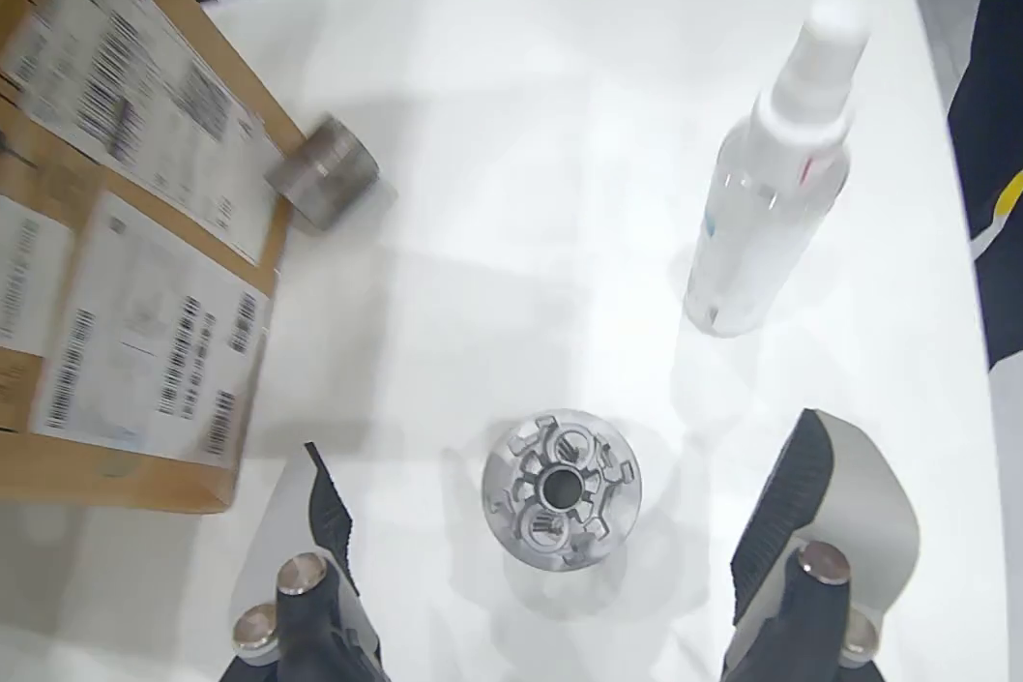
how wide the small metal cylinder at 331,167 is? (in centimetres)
Approximately 4.9cm.
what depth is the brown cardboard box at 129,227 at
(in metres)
Approximately 0.179m.
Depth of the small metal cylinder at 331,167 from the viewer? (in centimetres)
Approximately 24.2cm.
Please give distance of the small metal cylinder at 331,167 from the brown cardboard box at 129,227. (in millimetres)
Approximately 97mm.
